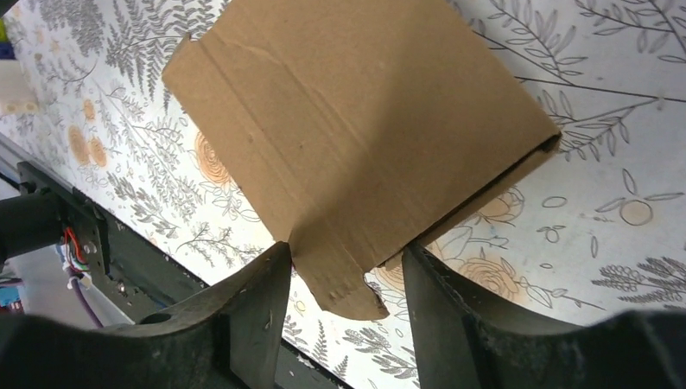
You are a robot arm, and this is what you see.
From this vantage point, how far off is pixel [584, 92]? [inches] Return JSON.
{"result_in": 5}

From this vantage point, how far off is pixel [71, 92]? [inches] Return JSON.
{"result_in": 14}

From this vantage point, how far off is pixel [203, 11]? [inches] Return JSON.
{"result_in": 9}

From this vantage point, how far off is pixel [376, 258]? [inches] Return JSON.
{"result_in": 5}

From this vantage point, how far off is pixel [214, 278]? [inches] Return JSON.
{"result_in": 12}

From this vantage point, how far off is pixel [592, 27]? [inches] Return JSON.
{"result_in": 5}

